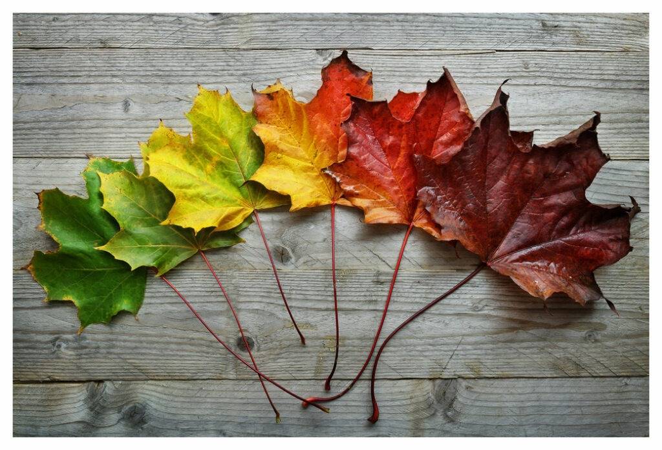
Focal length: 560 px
the leaf stem at [335, 291] len: 13.9 cm
the leaf arranged in fan at [529, 205] physical width: 15.6 cm
true length of the red maple leaf at [392, 162]: 24.9 cm
the red maple leaf at [392, 162] camera distance: 39.7 cm
